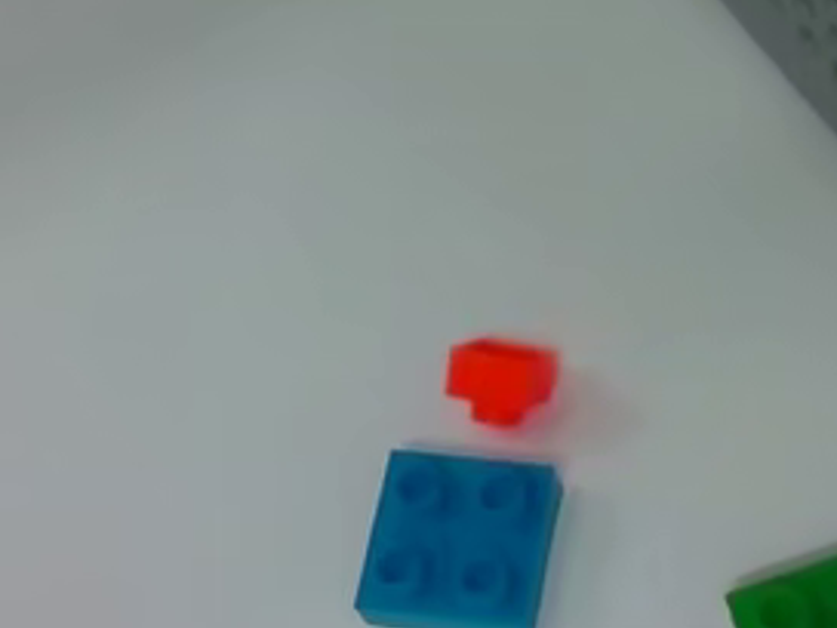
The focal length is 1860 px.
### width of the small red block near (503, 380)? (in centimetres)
Around 1.9 cm across.

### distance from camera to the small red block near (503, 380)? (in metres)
The camera is 0.337 m from the small red block near (503, 380).

